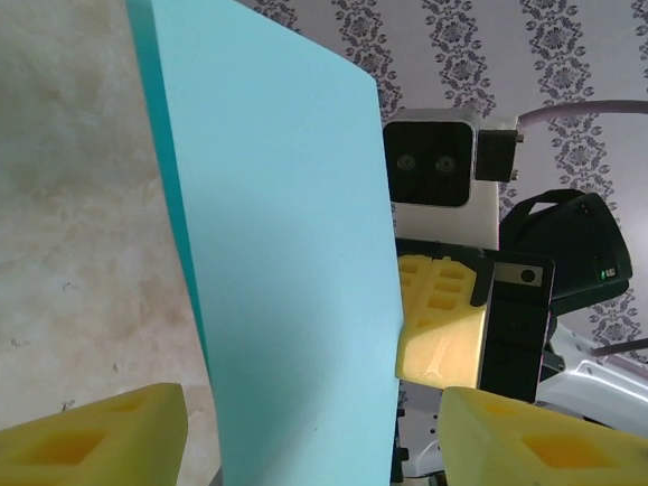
[INFO] pixel column 125, row 301 or pixel column 28, row 435 farther away: Pixel column 125, row 301.
[INFO] range to pixel column 225, row 78: 7.6cm.
[INFO] pixel column 578, row 28 depth estimate: 65.3cm.
[INFO] pixel column 578, row 28 → pixel column 28, row 435 length: 79.9cm.
[INFO] viewer distance to pixel column 133, row 381: 34.1cm.
[INFO] pixel column 273, row 111 range from camera: 8.7cm.
[INFO] true distance pixel column 265, row 211 to pixel column 273, row 111: 2.0cm.
[INFO] viewer distance to pixel column 265, row 211: 8.5cm.
